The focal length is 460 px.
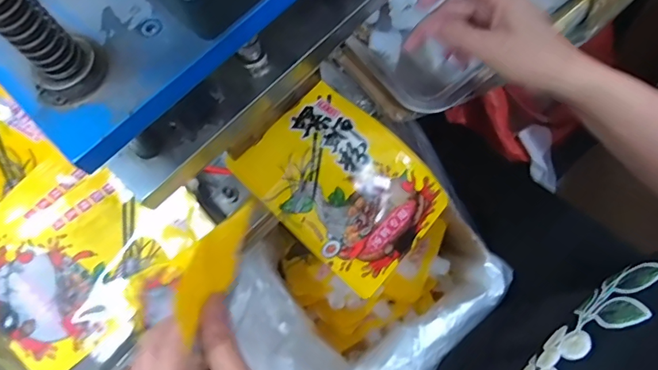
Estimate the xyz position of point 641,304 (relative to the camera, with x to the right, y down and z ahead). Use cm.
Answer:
(16.6, 6.3, 24.4)

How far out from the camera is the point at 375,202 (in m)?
0.386

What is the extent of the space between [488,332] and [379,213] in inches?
7.11

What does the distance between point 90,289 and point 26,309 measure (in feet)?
0.160

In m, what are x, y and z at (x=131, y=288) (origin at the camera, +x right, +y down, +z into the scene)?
(-0.159, 0.083, 0.369)

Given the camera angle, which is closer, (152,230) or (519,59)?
(519,59)

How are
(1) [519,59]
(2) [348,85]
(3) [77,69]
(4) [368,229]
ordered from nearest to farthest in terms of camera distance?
(3) [77,69]
(1) [519,59]
(4) [368,229]
(2) [348,85]

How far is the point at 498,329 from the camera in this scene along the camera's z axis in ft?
1.429

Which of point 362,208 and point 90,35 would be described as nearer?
point 90,35

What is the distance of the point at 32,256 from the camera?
379 mm

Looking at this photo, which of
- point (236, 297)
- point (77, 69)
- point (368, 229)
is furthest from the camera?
point (236, 297)

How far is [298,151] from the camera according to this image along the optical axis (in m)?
0.383

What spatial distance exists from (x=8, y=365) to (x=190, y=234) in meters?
0.179

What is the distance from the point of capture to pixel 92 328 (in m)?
0.373

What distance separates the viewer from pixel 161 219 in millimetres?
396

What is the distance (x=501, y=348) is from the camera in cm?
38.0

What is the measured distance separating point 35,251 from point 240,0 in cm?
29.8

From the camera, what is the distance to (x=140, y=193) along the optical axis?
28.3cm

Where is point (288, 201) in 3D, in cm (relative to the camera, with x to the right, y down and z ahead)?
(-3.3, 1.4, 37.9)

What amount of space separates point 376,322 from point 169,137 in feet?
1.215

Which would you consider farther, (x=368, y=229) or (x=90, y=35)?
(x=368, y=229)

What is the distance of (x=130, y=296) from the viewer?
0.366 meters

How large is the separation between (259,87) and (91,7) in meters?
0.108
